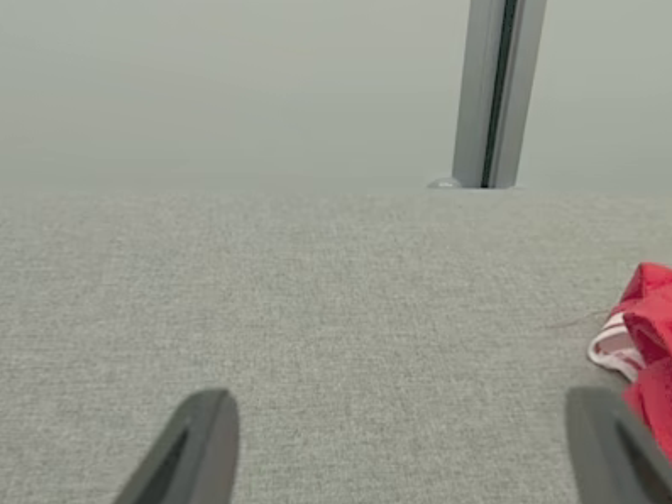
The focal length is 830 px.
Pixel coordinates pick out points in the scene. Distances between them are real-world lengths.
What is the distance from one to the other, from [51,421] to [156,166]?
540mm

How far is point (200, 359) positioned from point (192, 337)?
0.014 meters

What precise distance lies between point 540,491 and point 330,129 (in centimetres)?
57.1

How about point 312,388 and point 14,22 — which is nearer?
point 312,388

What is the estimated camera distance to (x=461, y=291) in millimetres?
336

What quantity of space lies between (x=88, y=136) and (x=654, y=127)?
1.673 ft

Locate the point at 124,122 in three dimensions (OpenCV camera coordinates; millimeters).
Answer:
(-182, -110, 761)

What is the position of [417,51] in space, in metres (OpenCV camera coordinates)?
(0.072, -0.173, 0.742)

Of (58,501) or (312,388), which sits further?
(312,388)

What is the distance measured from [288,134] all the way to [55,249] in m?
0.422

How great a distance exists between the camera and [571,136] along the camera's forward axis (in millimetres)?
769

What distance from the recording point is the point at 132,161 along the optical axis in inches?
30.59

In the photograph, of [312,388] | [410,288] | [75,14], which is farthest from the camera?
[75,14]

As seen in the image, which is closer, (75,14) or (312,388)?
(312,388)

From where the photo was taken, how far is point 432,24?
2.399 ft

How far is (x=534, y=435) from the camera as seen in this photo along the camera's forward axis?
25.3 cm

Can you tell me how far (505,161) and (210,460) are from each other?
0.723 metres

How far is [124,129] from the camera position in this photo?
76.2 cm

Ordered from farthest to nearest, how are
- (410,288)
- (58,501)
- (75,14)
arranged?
(75,14) → (410,288) → (58,501)

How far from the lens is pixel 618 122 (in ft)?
2.503

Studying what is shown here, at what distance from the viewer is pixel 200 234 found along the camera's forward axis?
0.389 m

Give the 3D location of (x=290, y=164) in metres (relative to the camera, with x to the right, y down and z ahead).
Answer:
(-0.040, -0.078, 0.784)

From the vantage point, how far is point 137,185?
0.786m
